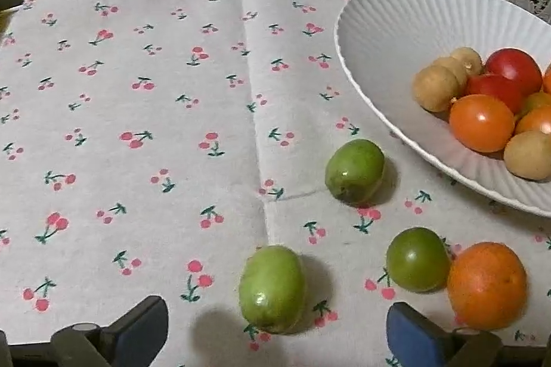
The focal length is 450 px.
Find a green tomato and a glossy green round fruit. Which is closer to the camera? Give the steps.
Green tomato: pixel (354, 169), depth ≈ 20.1 cm
Glossy green round fruit: pixel (271, 292), depth ≈ 16.2 cm
Comparison: 16.2 < 20.1
Closer to the camera: glossy green round fruit
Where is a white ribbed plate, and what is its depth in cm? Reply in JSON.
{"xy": [394, 26], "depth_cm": 26.3}
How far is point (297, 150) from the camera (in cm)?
23.0
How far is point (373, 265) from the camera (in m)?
0.197
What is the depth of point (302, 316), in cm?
18.0
